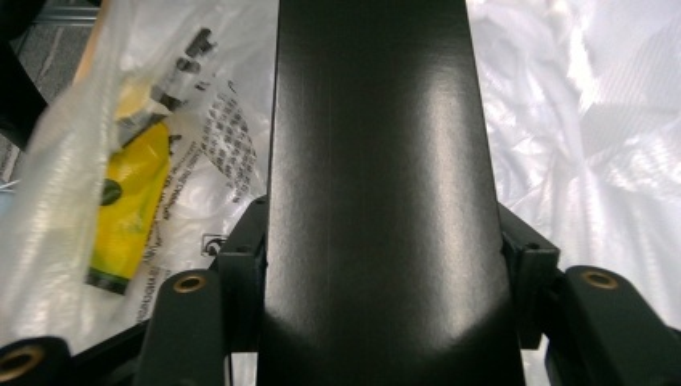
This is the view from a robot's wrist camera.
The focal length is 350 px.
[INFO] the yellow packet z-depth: 14.6 centimeters.
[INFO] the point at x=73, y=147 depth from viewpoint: 11.0 centimeters.
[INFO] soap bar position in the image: Soap bar not found.
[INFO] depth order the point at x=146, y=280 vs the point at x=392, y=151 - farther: The point at x=146, y=280.
